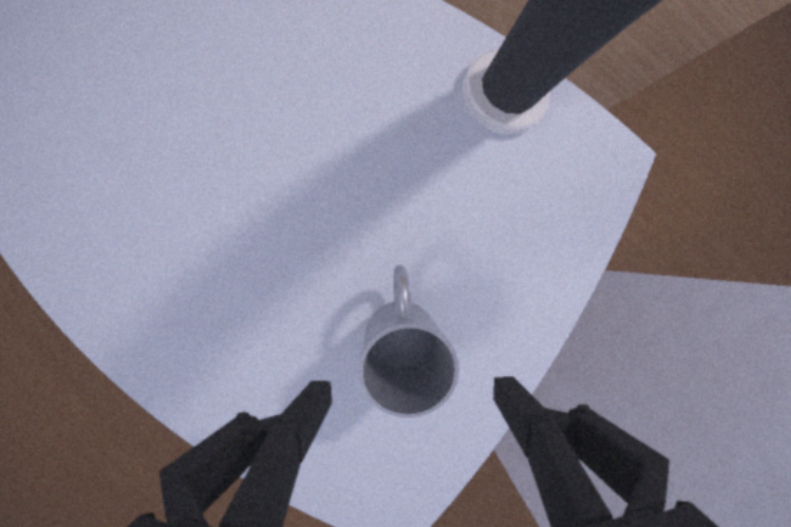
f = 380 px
1. I'm aiming for point (150,140): left or right from here?
Left
2. Shift needed to aim at point (409,71), excluding any forward motion? I need it in centimetres.
Left by 0.1 cm, up by 24.3 cm
3. How far forward is point (409,71), measured from the fingertips along where the gripper points? I need it in centimetres.
20.1 cm
4. How far is it, along the gripper's heading, from the fingertips to the mug? I need it in centimetres.
19.7 cm
